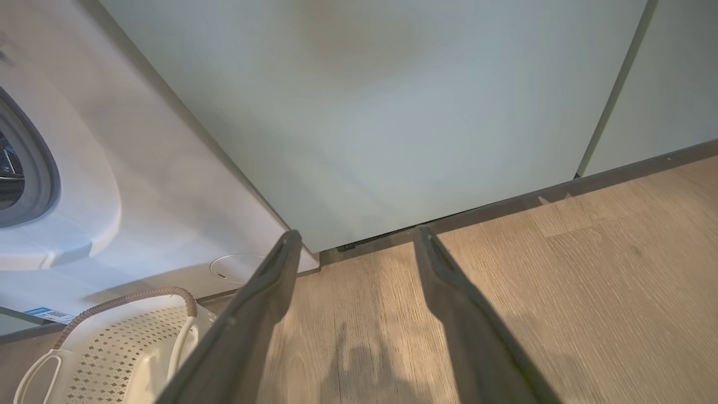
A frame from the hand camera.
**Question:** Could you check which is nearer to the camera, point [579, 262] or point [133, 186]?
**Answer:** point [133, 186]

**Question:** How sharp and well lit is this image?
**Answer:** Fairly dim and a little soft

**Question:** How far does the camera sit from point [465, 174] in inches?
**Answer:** 14.1

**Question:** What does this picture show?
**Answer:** It shows a gripper above a wooden-looking floor, near a white front-loading machine, a light-coloured basket and plain pale panels.

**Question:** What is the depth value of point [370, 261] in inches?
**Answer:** 20.0

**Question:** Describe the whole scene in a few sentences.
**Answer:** The camera looks down at a light wood-look floor, with two dark gripper fingers reaching in from the bottom. A white front-loading machine with a round door stands on the left, and a pale basket with holes and a brown-wrapped handle sits in front of it. Smooth pale panels with a dark strip along their base run across the back.

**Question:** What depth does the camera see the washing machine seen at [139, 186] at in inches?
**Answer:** 11.6

